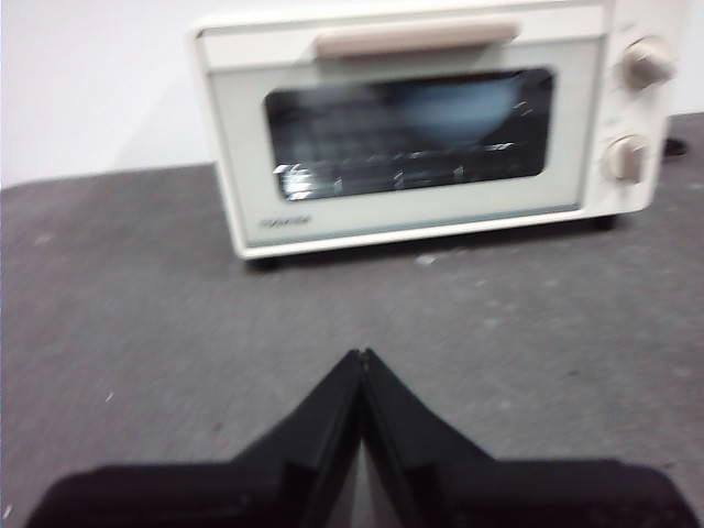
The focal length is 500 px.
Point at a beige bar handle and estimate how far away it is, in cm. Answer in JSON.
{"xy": [419, 37], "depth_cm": 32.4}
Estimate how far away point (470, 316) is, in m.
0.361
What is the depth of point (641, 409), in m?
0.278
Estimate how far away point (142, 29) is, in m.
0.622
